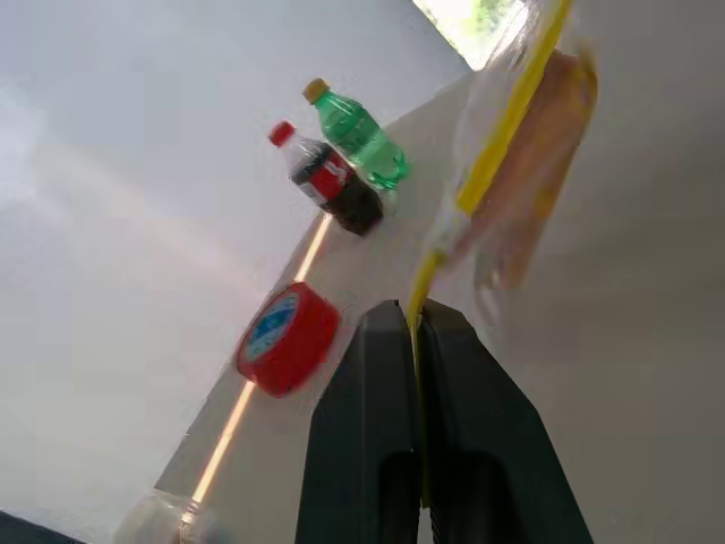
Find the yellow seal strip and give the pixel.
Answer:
[497, 149]

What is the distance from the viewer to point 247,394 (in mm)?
496

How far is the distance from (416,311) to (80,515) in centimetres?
73.8

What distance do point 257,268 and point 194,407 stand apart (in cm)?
25.7

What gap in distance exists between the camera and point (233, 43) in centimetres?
81.4

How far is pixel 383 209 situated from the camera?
54.6 cm

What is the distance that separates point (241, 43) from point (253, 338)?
0.617 m

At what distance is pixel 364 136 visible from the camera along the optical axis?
53.4cm

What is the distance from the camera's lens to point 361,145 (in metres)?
0.538

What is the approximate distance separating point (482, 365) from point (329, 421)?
0.99 inches

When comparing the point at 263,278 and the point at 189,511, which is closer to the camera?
the point at 189,511

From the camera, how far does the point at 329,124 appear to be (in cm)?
53.0

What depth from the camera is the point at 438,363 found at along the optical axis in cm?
7.1

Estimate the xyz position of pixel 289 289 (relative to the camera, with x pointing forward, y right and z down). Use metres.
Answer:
(0.477, -0.078, 0.018)

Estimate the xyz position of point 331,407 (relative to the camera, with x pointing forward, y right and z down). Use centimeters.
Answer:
(6.8, -0.5, 2.0)

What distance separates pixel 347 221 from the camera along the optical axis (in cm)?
52.5
